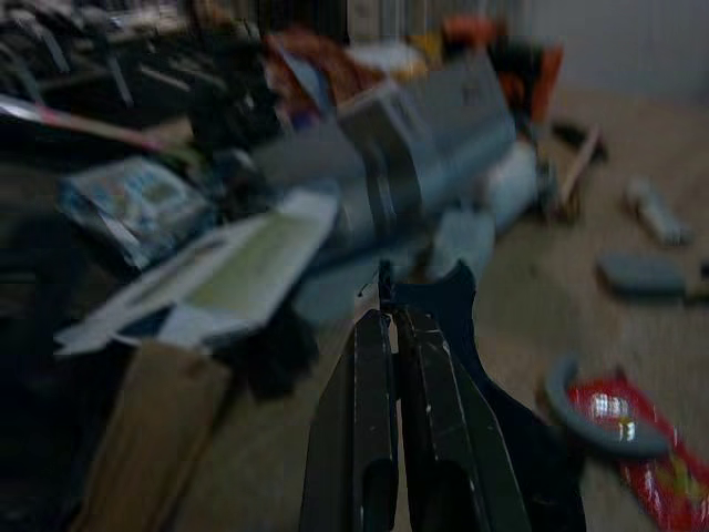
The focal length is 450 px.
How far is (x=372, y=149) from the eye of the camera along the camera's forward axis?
12.26 inches

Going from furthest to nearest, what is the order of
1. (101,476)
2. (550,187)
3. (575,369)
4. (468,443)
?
1. (550,187)
2. (575,369)
3. (101,476)
4. (468,443)

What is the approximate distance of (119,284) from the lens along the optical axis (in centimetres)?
25.9

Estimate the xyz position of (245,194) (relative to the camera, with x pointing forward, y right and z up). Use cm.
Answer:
(34.9, -8.8, 5.4)

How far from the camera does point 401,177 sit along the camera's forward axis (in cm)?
30.8

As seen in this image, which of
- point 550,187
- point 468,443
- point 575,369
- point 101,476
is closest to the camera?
point 468,443

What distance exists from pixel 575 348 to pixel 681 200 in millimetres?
211

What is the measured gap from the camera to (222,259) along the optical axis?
0.26 metres

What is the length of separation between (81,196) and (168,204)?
52mm

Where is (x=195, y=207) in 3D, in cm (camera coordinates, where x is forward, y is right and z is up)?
(32.1, -11.7, 4.0)

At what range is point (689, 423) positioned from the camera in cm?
21.7

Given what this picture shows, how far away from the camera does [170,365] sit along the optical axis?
0.18 meters

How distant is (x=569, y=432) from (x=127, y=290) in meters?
0.24

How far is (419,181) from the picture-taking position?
0.31 m

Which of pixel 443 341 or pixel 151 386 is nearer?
pixel 443 341

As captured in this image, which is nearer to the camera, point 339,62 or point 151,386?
point 151,386

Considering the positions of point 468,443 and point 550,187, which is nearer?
point 468,443

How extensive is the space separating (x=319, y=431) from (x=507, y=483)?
2.9 cm

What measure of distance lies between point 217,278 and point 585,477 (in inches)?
7.83

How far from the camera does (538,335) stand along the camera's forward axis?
26.1cm

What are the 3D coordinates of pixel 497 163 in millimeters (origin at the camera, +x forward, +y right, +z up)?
(314, 96, 70)

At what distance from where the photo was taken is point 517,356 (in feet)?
0.81

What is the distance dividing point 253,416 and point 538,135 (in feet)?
1.37
